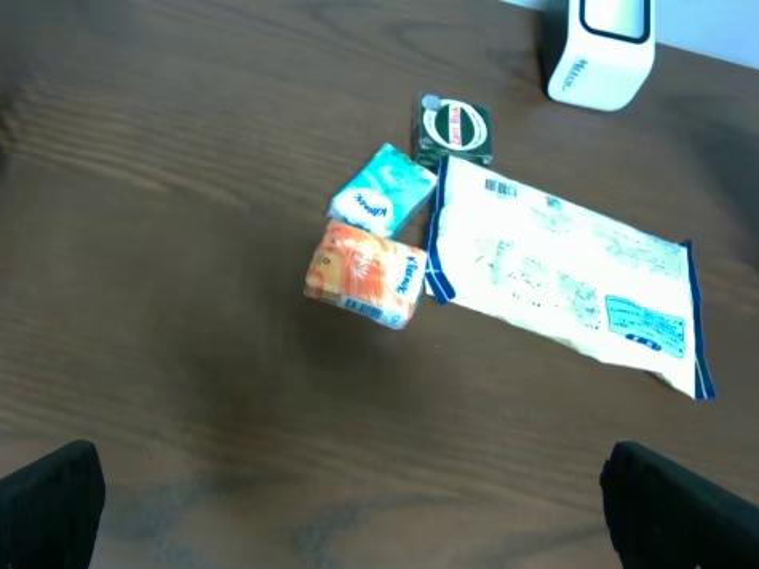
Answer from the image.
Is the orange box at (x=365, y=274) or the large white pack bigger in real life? the large white pack
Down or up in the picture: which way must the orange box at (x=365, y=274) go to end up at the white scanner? up
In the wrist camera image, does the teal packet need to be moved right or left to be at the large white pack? right
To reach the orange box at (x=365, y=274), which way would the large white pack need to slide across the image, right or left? left
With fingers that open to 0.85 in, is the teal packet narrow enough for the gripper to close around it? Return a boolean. false
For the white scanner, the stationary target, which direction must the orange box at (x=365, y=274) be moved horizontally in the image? right
